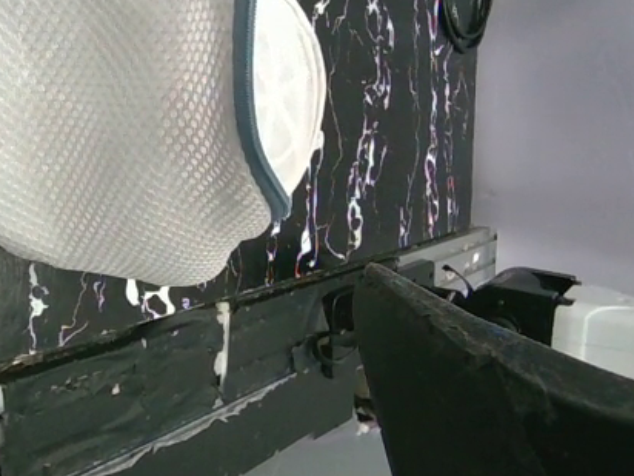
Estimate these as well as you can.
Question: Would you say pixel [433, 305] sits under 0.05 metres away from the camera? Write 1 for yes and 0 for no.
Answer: 0

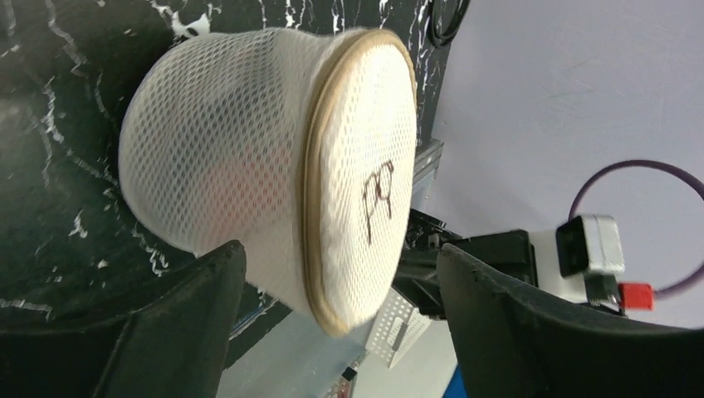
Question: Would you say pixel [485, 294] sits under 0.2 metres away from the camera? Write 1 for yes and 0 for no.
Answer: 1

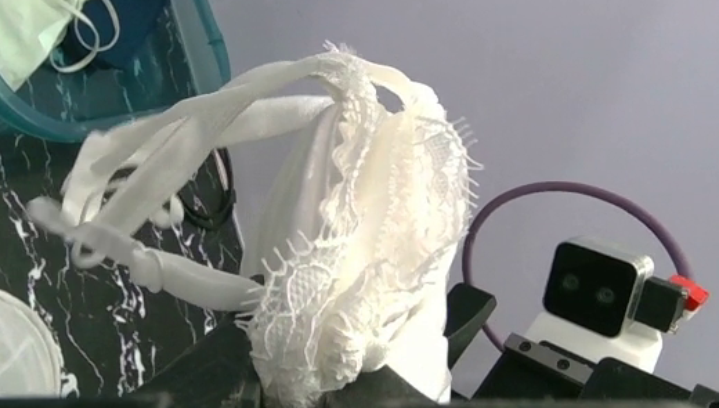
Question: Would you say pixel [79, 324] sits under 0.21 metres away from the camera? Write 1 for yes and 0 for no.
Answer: 0

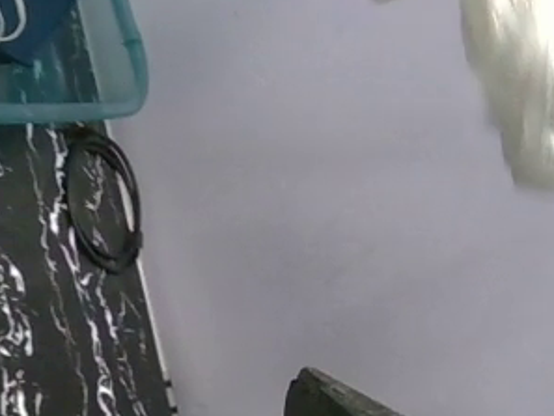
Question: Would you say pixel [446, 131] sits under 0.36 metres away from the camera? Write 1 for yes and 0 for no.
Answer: 0

